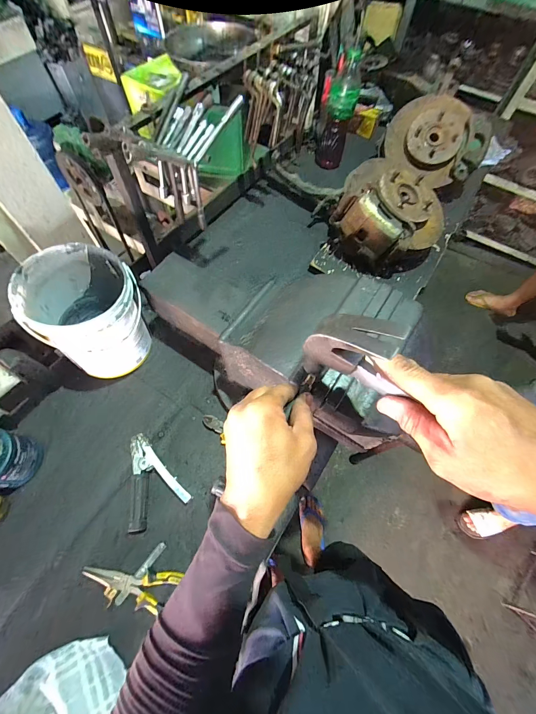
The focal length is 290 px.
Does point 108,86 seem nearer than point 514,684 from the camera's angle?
No

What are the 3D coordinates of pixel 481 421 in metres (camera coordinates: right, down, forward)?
(0.138, 0.042, 0.188)

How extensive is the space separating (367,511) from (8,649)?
48.34 inches

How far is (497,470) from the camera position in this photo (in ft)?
0.60

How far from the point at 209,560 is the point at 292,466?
0.10 m

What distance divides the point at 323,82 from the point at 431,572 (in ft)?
6.03

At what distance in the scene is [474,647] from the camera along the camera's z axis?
1110mm

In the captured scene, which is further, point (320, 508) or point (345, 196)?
point (320, 508)

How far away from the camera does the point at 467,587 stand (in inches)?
47.28

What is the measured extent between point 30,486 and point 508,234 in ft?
9.02

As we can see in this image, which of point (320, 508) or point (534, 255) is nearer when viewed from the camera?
point (320, 508)

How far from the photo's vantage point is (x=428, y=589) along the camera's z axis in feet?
3.92

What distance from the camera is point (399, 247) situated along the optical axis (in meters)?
0.65

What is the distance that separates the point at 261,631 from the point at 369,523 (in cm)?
100.1

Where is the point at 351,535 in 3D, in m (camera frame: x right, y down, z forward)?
(0.360, 0.773, 1.256)

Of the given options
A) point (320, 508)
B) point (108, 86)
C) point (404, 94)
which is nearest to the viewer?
point (404, 94)

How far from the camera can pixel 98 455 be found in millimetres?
549

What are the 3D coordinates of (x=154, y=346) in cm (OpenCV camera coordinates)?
(-26.2, -2.4, 67.4)

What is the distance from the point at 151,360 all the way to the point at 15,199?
368mm

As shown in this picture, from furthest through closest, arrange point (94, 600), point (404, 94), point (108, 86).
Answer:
point (108, 86) → point (404, 94) → point (94, 600)

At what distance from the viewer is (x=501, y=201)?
1.86 metres

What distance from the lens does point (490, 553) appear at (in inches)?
48.47

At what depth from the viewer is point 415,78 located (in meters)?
1.04
